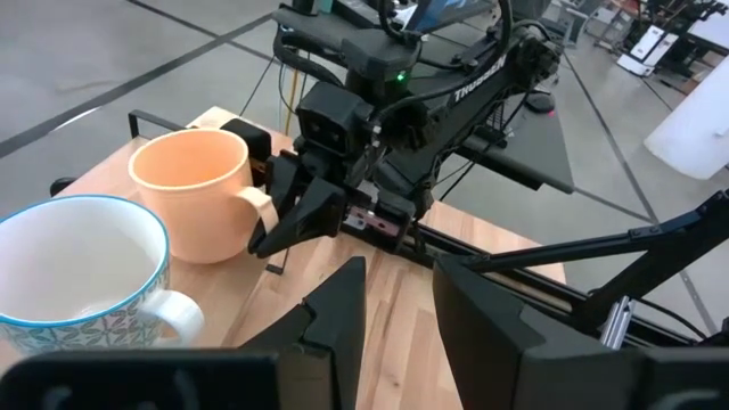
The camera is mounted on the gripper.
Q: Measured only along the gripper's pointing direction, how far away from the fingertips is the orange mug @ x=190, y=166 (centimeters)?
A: roughly 20.6 cm
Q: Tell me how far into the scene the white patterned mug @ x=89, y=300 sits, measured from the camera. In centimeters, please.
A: roughly 22.7 cm
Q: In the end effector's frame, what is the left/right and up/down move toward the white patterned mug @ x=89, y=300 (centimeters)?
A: 18.3 cm left; 7.5 cm down
